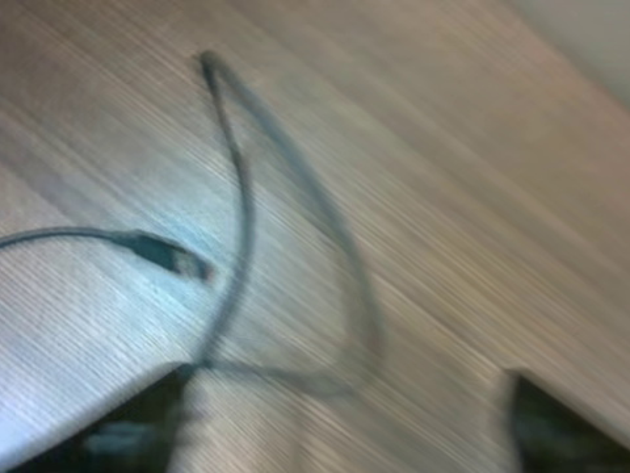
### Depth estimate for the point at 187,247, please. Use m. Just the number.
0.213

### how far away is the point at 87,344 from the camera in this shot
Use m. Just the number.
0.203

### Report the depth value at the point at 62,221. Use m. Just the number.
0.212

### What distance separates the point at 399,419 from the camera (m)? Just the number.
0.205

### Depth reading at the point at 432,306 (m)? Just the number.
0.216

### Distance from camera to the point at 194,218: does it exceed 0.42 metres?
no

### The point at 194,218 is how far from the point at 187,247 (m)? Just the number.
0.015

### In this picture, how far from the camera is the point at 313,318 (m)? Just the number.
0.211

